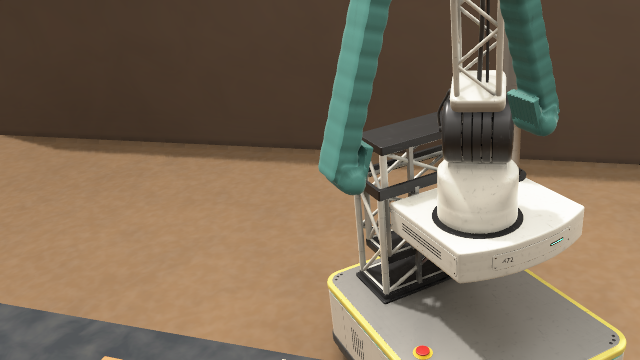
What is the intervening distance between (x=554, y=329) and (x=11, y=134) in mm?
3886

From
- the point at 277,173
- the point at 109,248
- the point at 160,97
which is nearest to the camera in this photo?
the point at 109,248

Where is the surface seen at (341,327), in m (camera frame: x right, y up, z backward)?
(0.062, -0.427, -1.729)

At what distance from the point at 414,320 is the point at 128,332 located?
896 millimetres

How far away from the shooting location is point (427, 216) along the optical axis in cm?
142.5

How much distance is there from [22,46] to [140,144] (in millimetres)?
977

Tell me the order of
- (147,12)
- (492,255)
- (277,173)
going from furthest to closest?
(147,12) → (277,173) → (492,255)

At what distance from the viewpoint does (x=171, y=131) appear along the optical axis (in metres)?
3.666

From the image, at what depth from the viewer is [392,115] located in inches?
123.04

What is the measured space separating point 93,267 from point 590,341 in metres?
1.904

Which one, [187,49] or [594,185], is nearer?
[594,185]

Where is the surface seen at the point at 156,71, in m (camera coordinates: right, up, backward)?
(-0.961, 0.638, -3.507)

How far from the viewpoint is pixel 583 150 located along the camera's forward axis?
2871 millimetres

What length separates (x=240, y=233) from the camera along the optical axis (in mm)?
2607

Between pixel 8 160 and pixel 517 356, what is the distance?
338.3 centimetres

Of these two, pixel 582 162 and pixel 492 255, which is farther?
pixel 582 162

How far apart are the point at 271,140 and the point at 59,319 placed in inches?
103.03

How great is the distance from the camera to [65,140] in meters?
3.948

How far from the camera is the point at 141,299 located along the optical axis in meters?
2.237

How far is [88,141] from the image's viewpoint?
12.745 feet

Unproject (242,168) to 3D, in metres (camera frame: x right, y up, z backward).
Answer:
(-0.421, 0.062, -3.240)

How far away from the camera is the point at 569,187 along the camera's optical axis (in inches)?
105.57

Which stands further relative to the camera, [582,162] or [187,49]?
[187,49]
